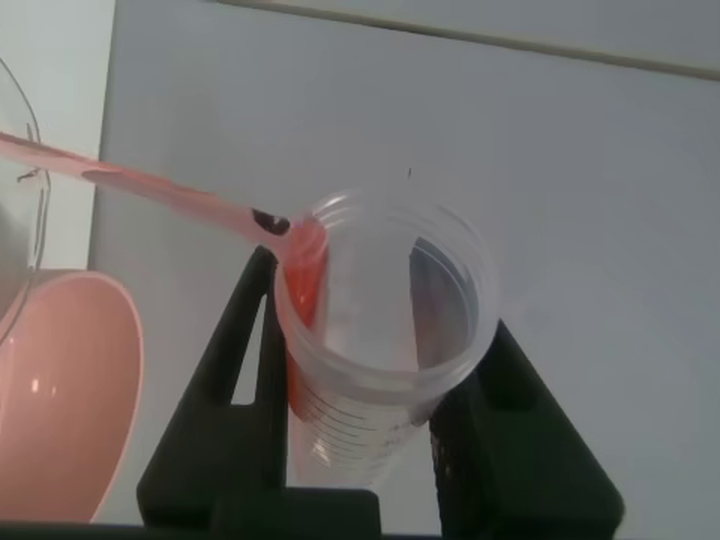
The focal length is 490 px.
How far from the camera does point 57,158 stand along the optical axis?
0.814 ft

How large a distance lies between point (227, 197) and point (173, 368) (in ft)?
0.402

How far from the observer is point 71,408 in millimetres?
244

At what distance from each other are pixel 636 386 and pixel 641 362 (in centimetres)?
1.5

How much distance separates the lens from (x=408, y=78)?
282 mm

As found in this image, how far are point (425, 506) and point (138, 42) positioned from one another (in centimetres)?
34.7

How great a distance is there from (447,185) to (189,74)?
16.9 cm

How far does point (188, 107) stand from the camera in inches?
11.44

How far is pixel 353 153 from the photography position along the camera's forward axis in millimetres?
290

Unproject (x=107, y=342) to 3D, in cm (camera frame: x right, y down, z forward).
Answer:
(-13.2, 3.8, 24.1)

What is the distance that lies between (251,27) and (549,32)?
0.167 m

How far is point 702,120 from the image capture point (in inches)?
10.93

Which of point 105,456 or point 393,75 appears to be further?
point 393,75

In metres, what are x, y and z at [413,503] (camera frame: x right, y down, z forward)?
(0.035, 0.155, 0.325)

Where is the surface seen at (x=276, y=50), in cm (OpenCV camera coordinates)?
(-4.9, -12.9, 28.3)

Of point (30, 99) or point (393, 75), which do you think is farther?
point (393, 75)

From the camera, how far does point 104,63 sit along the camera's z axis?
0.932ft

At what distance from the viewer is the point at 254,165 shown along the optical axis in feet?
0.964

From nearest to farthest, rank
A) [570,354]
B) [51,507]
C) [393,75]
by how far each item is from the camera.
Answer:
[51,507], [393,75], [570,354]

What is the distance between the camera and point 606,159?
0.283 m

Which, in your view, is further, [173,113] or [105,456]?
[173,113]

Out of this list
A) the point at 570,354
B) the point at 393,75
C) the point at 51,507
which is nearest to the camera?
the point at 51,507

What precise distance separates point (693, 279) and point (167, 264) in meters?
0.313
